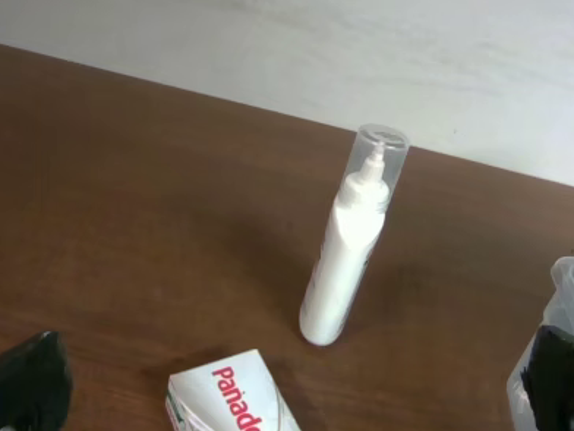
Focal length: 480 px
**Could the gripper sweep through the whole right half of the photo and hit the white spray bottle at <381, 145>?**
Yes.

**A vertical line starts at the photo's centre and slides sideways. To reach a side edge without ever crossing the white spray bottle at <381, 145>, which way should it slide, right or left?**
Left.

